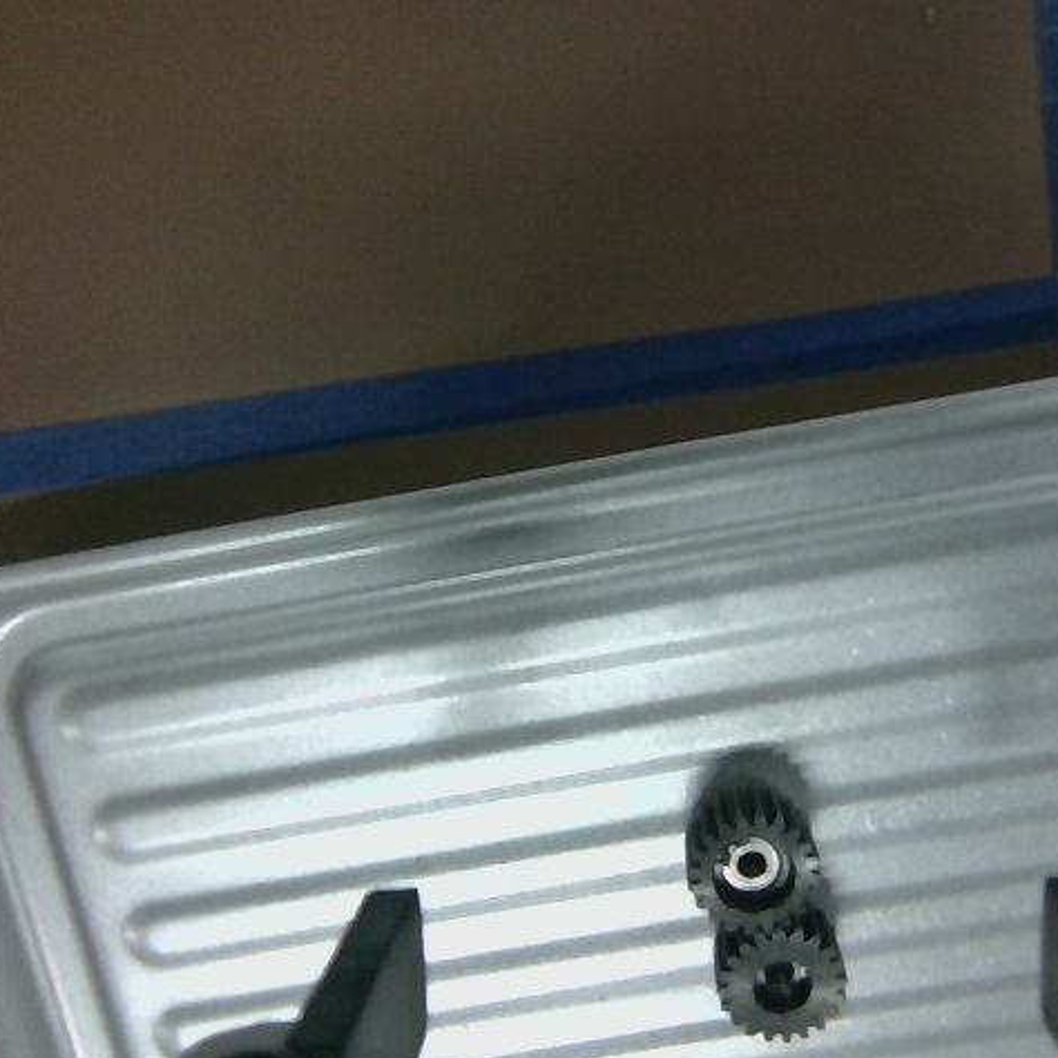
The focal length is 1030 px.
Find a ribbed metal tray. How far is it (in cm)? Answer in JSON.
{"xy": [1034, 619], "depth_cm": 17.2}
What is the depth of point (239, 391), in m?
0.169
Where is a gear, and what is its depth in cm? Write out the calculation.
Location: (782, 980)
Edges: (719, 994), (843, 965)
Size in the image = √((843 − 719)² + (994 − 965)²) = 127 px
Actual size ≈ 2.1 cm
Distance from the camera = focal length × actual size ÷ size in the image = 1030 × 2.1 ÷ 127 = 17.0 cm
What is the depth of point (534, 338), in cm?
16.7
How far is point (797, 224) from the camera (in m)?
0.164
